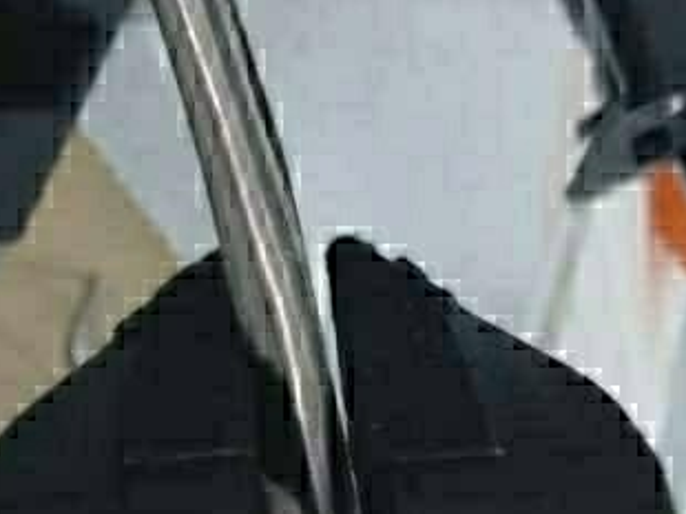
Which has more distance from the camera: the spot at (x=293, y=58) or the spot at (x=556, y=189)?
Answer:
the spot at (x=556, y=189)
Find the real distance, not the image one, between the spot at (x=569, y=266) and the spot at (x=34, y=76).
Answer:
0.442m
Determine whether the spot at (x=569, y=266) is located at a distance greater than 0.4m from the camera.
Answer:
yep
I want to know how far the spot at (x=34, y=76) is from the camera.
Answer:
0.275m
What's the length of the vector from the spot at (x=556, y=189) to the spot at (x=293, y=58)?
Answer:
0.291m
